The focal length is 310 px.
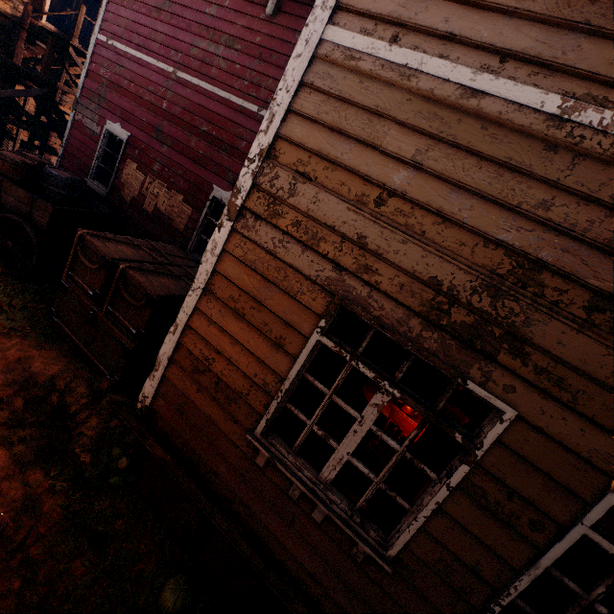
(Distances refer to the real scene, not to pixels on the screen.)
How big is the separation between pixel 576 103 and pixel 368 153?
1.21m

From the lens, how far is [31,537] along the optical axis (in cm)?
288

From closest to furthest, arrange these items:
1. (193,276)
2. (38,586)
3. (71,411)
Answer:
(38,586) → (71,411) → (193,276)

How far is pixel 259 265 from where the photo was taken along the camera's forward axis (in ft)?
8.86

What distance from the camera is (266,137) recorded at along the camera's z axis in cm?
260

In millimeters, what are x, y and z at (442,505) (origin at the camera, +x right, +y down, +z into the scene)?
(954, 1393, 2158)

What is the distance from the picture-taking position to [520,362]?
194 cm

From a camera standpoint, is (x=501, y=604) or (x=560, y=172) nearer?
(x=560, y=172)

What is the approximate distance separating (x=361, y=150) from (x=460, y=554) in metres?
2.97

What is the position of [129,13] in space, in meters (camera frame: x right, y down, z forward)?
(-4.21, -6.97, 7.30)

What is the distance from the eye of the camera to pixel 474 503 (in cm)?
209

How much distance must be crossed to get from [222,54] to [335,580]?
8540 millimetres

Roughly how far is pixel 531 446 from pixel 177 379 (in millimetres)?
3008

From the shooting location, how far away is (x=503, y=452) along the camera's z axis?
2.01m

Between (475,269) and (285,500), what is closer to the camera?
(475,269)

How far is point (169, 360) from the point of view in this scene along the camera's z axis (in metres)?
3.17

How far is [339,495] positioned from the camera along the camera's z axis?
2.54m

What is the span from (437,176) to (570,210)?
31.1 inches

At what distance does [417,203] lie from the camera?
2.15m

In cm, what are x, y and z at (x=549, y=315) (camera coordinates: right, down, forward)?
(147, 5, 187)

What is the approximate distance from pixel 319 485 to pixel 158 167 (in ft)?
24.5

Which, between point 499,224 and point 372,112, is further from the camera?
point 372,112

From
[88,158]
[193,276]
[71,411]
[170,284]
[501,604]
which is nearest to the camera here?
[501,604]
